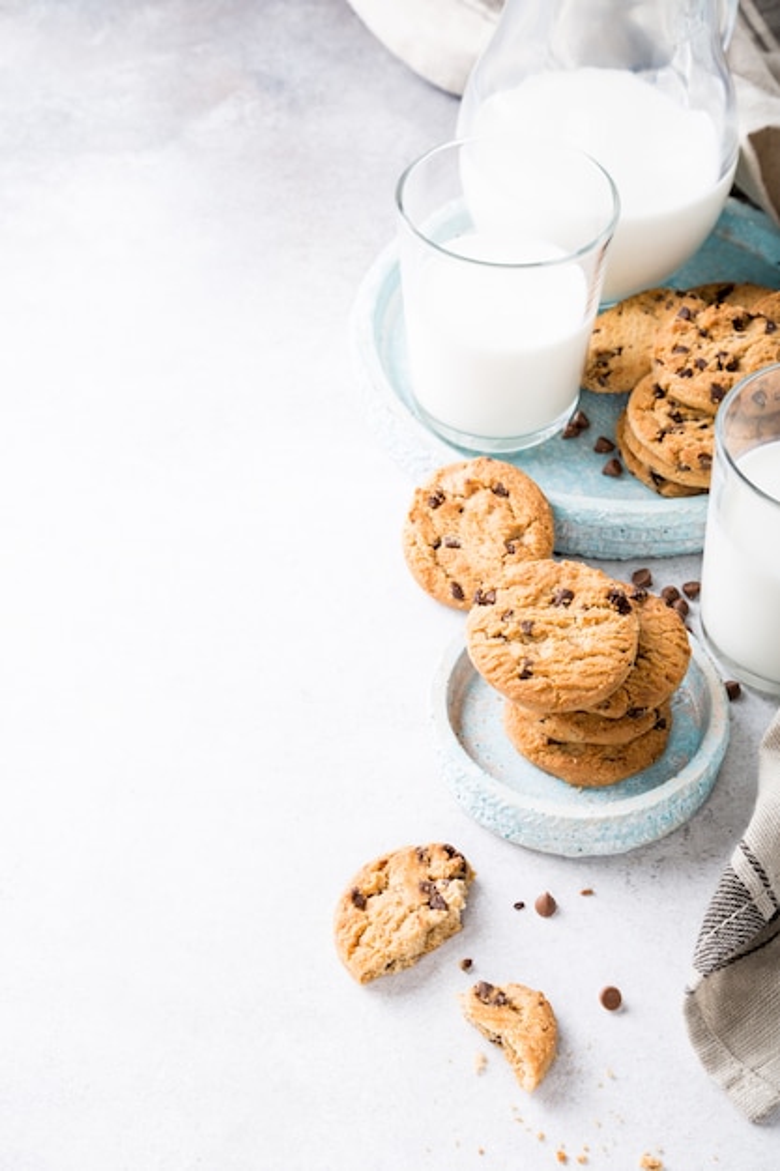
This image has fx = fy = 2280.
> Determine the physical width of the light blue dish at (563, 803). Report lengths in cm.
9.6 centimetres.
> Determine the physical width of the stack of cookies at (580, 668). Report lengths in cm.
7.8 centimetres.
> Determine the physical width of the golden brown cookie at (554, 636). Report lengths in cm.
5.8 centimetres.
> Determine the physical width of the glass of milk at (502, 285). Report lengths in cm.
7.7 centimetres.
